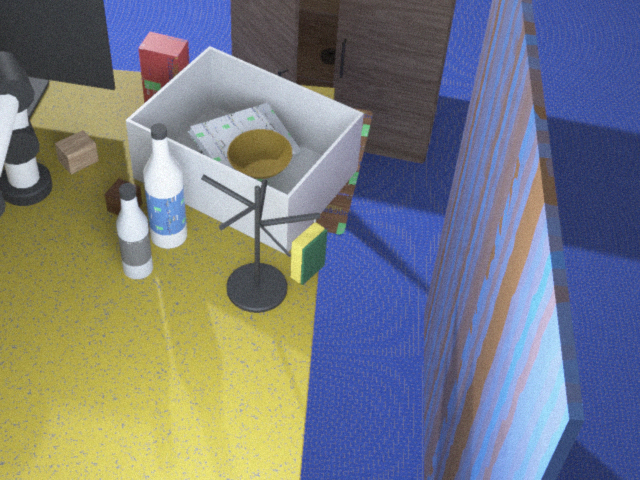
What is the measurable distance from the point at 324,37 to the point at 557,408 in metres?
2.367

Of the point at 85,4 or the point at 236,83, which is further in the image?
the point at 236,83

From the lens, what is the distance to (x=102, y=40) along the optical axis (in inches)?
84.31

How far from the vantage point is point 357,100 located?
3.371 m

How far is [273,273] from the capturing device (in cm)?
199.5

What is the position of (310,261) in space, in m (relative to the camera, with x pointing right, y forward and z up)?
(-0.018, 1.873, -0.041)

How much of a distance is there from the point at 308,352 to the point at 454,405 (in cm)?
51.5

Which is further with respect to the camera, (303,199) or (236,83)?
(236,83)

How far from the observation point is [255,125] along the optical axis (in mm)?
2150

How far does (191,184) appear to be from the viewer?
2066mm

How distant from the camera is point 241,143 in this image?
2.088 m

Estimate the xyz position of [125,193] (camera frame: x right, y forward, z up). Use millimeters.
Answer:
(-361, 1823, 86)

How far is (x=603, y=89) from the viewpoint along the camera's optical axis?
3848mm

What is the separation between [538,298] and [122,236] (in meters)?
0.828

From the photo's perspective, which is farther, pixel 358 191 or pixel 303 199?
pixel 358 191

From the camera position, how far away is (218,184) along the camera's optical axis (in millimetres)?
1797

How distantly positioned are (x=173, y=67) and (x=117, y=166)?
257 mm
